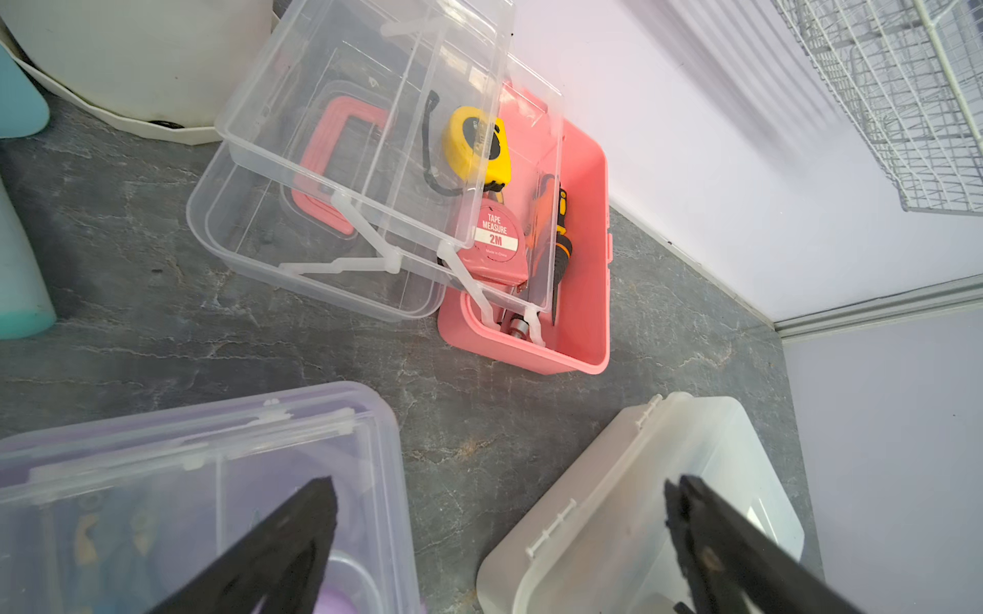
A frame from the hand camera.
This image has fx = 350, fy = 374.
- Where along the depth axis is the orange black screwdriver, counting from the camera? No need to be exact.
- 385 millimetres.
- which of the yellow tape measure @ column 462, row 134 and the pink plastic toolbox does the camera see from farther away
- The pink plastic toolbox.
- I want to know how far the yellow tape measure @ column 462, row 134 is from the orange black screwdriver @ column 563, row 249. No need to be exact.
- 174 millimetres.
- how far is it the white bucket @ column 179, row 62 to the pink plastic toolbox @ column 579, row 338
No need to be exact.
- 353 millimetres.
